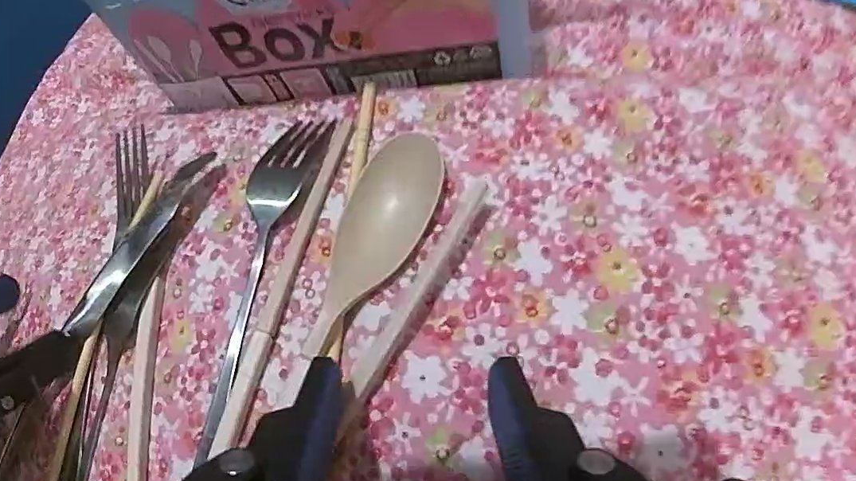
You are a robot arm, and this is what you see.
1. How far is the spoon at <392, 202> from the pale chopstick at <259, 339>? (Unit: millimetres) Number only.
61
2. What's the real length of the spoon at <392, 202>, longest dimension? (Unit: millimetres) Number only.
65
3. distance camera the spoon at <392, 202>
(Unit: millimetres) Number only.
154
